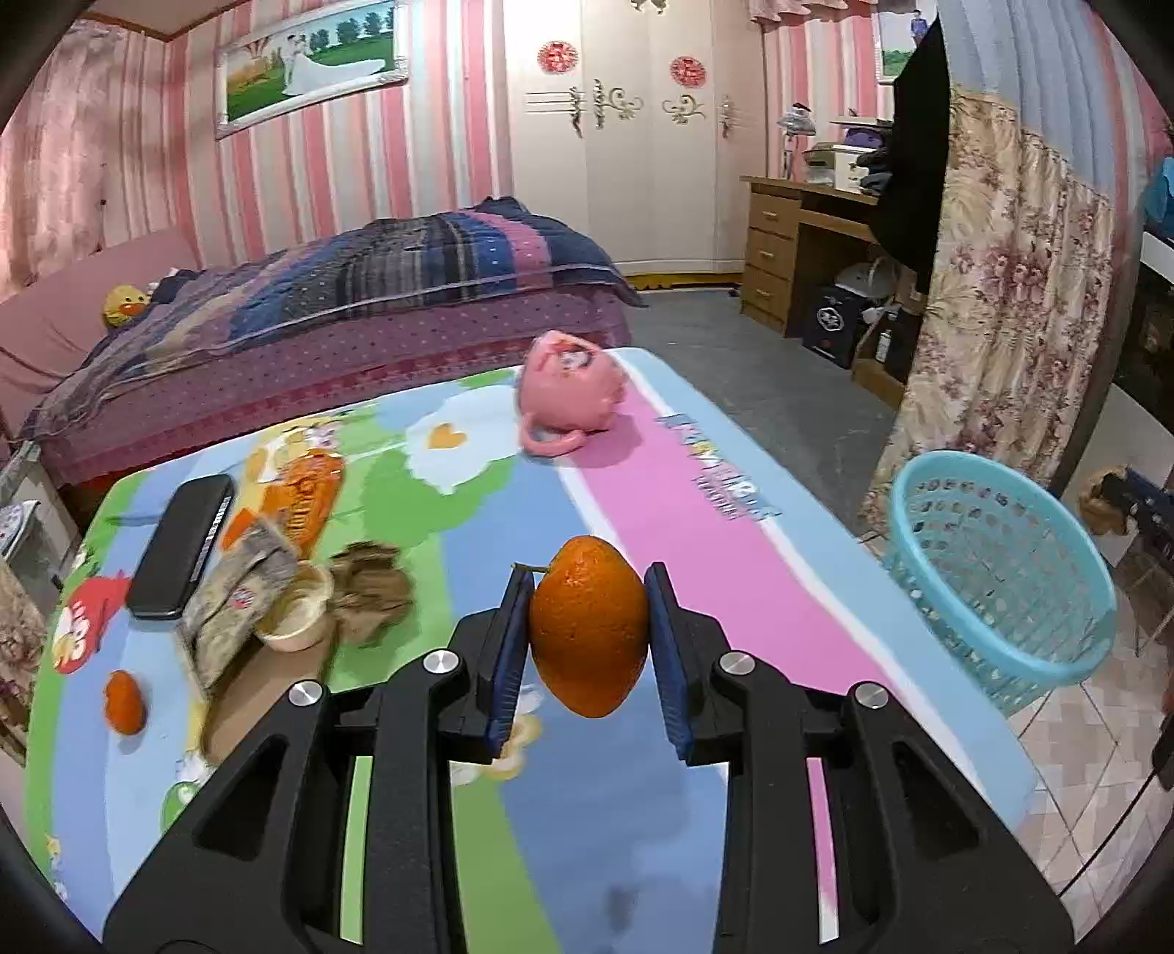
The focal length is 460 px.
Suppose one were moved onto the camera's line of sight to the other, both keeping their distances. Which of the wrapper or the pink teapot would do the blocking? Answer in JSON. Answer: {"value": "the wrapper"}
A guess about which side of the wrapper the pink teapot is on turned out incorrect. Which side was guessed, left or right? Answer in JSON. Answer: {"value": "left"}
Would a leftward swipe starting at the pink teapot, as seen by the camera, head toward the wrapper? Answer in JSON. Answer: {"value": "yes"}
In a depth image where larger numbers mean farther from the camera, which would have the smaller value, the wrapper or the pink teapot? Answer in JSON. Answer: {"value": "the wrapper"}
